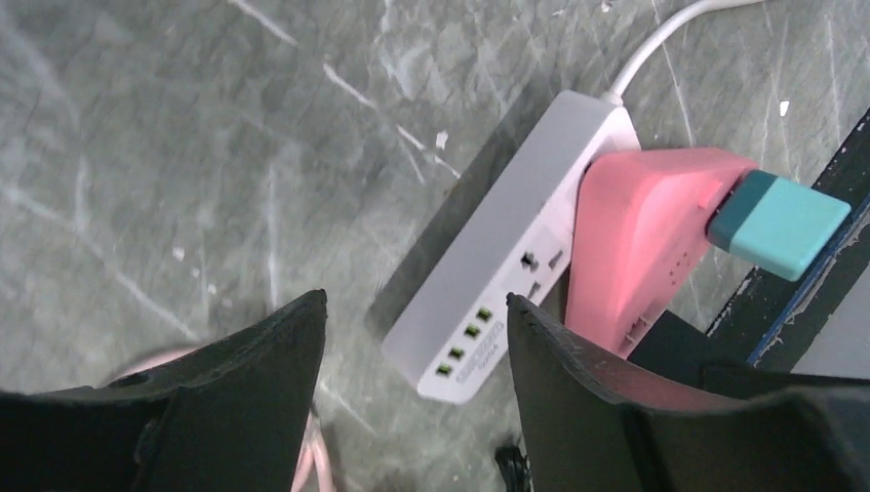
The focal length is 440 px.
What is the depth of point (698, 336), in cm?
21.8
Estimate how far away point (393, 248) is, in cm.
22.2
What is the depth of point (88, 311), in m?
0.18
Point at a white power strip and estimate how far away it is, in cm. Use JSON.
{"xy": [506, 256], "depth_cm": 19.4}
